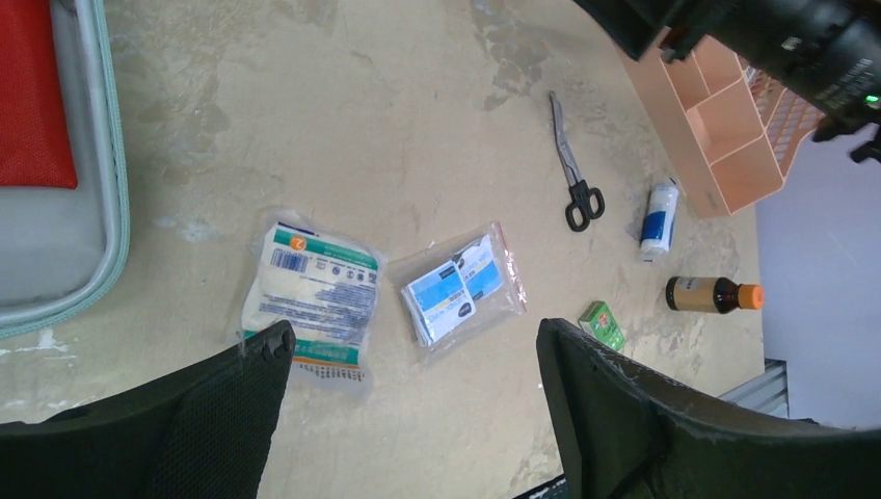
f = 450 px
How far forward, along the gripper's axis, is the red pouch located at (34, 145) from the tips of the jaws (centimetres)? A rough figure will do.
10cm
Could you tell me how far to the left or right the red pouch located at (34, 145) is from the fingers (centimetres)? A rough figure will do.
Left by 19cm
